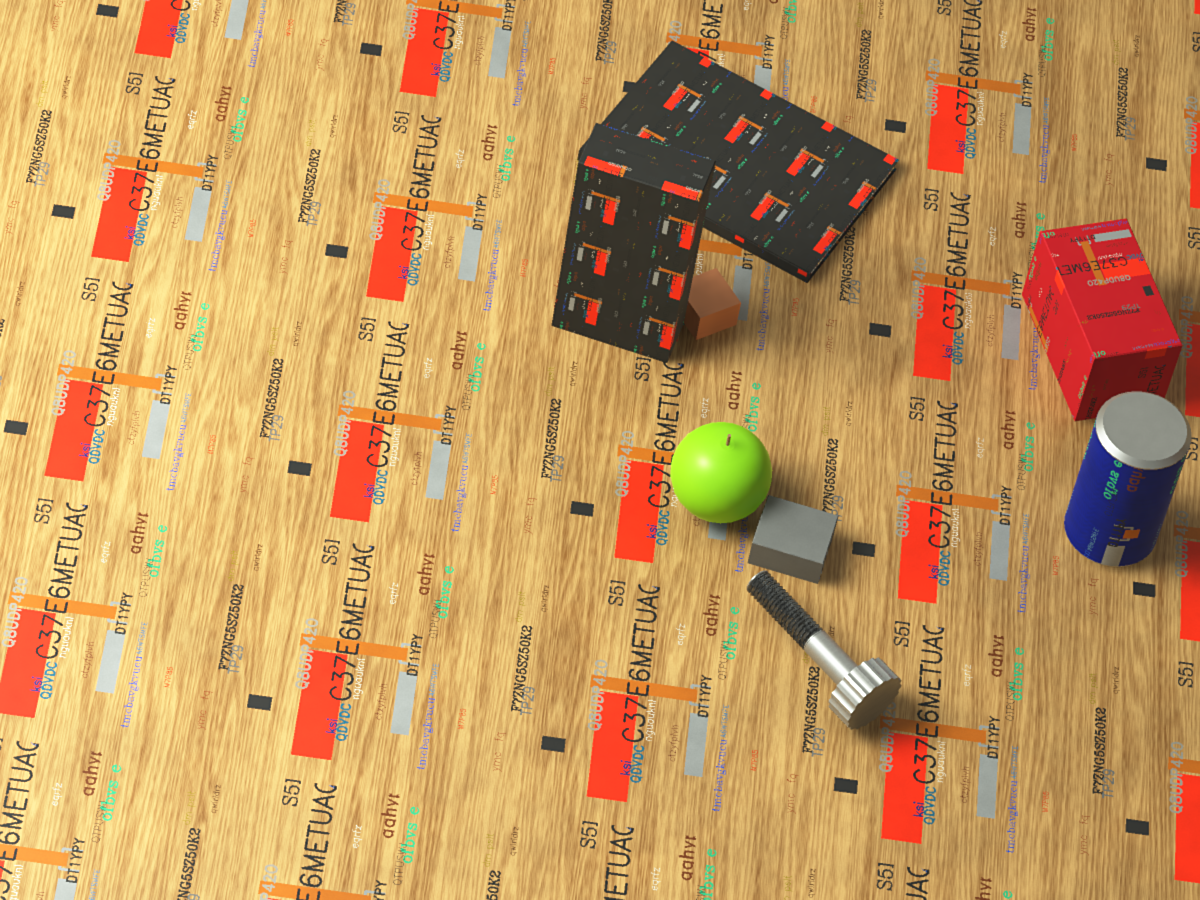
Prompt: The block seen at [792, 539] — depth? A rough figure will do. Tell me briefly.
Response: That's 3.2 m.

Prompt: What's the range from the camera to the can seen at [1127, 478]? A rough figure will do. Tell me briefly.
Response: 3.1 m, roughly.

Prompt: What is the distance between the camera and the point at [747, 847]? A rough figure will do. Tell me briefly.
Response: I'd say 3.0 m.

Prompt: Distance of the box seen at [632, 242] from the lens? A rough figure will do. Tell me briefly.
Response: 3.2 m from the camera.

Prompt: Is the camera more than 6 m away from the point at [343, 201]?
Response: no

Prompt: Depth reading at the point at [945, 275]? A rough figure will do. Tell me briefly.
Response: 3.4 m.

Prompt: The point at [825, 184] is how far from the camera? A rough figure will do. Tell me briefly.
Response: 3.4 m, roughly.

Prompt: Find the distance between the box seen at [632, 242] and the can seen at [1127, 478]. A rough figure will do. Tell me briefly.
Response: roughly 0.4 m

